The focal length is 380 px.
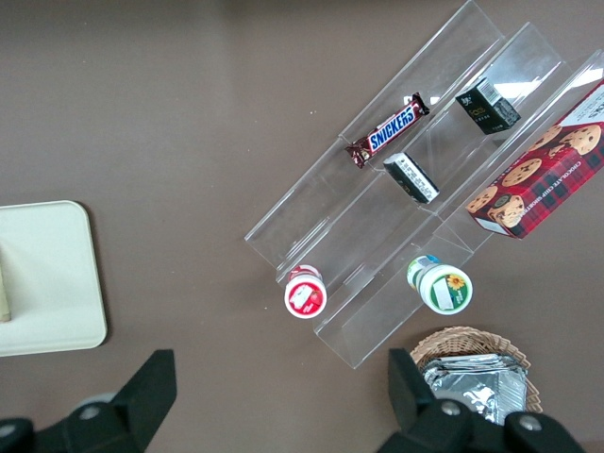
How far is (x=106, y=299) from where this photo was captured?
0.632 metres

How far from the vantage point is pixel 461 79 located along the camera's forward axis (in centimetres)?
58.2

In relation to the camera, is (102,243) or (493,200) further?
(102,243)

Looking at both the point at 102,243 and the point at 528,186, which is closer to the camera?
the point at 528,186

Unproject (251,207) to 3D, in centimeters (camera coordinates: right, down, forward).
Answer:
(-9.3, -2.7, 61.7)

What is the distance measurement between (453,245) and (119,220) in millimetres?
521

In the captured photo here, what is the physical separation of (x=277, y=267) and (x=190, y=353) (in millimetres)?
214

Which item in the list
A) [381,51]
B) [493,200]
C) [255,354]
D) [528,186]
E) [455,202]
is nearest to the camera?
[528,186]

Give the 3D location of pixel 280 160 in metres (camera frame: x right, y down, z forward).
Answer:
(-0.044, -0.102, 0.609)

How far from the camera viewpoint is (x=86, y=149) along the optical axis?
0.601 m

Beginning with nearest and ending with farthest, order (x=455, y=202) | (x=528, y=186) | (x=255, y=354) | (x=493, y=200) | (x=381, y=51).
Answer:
(x=528, y=186) < (x=493, y=200) < (x=455, y=202) < (x=381, y=51) < (x=255, y=354)

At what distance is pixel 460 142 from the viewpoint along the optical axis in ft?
1.974

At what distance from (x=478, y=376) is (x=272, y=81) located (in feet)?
1.878

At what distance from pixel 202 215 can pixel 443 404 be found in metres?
0.560

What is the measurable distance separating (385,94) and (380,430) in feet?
1.900

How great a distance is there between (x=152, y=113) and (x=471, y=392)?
2.225ft

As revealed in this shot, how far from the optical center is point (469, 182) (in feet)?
1.565

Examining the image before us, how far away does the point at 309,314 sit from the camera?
1.410ft

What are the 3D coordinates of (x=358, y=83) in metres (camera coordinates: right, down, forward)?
(0.080, -0.223, 0.596)

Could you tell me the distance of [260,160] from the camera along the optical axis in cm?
60.8

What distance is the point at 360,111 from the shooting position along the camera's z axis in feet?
1.966

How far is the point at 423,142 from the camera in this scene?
60.1 cm

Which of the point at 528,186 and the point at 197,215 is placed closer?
the point at 528,186
